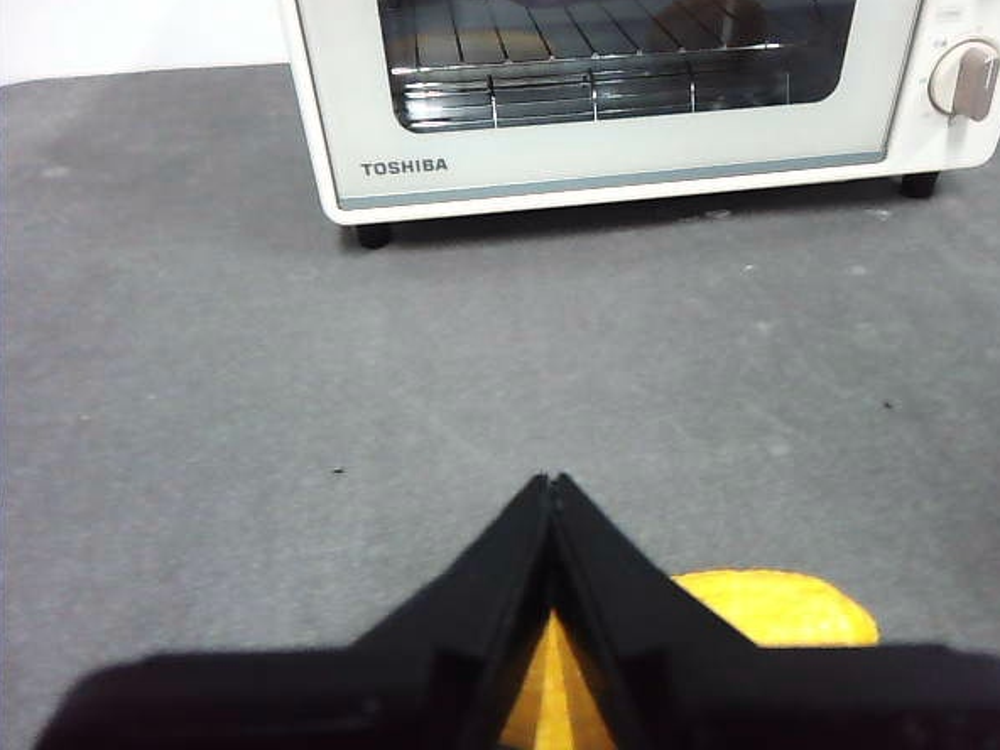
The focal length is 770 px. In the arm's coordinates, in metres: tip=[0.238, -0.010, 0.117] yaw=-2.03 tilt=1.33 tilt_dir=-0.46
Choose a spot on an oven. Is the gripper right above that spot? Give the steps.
Oven: at (639, 76)
Where the gripper would land: below the picture
Gap right in the picture ≈ 0.042 m
Gap up in the picture ≈ 0.300 m
Picture right, in the arm's axes = (cos(yaw), sin(yaw)) = (cos(-2.03), sin(-2.03)) = (-0.443, -0.896)
Picture up, in the arm's axes = (-sin(yaw), cos(yaw)) = (0.896, -0.443)
Move = gap right × picture right + gap up × picture up = 0.042 × (-0.443, -0.896) + 0.300 × (0.896, -0.443) = (0.250, -0.171) m
Goal = tip + move = (0.238, -0.010) + (0.250, -0.171) = (0.488, -0.181) m
Distance to move = √(0.250² + (-0.171)²) = 0.303 m
Lined up (within 0.02 m)? 0.303 ≥ 0.02, so no
